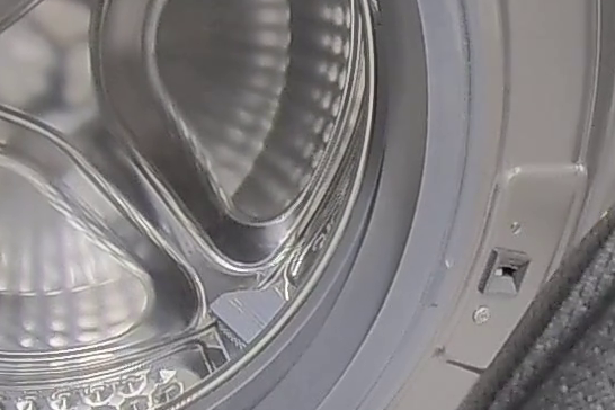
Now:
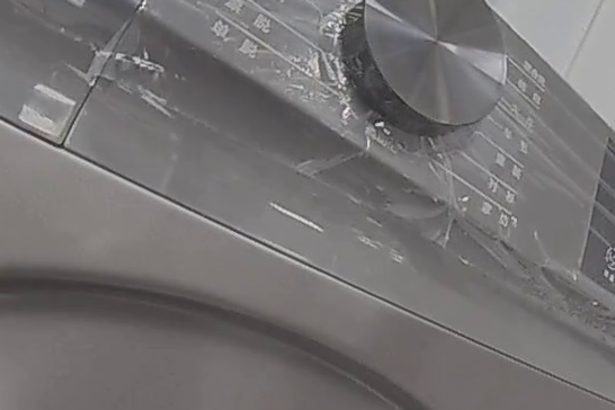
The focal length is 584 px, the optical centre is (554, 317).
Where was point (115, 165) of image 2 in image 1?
out of view
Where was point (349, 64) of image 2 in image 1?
out of view
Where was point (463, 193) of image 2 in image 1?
out of view
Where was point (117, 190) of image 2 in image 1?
out of view
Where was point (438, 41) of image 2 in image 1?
out of view
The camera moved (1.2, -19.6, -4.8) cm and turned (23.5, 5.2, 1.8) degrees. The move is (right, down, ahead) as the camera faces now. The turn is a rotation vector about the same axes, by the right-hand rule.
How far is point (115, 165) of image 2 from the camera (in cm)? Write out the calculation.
Match in image 1: out of view, so can't triangulate
Depth by eye ≈ 12.9 cm
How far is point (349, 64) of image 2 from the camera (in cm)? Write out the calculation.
Match in image 1: out of view, so can't triangulate
Depth by eye ≈ 16.3 cm
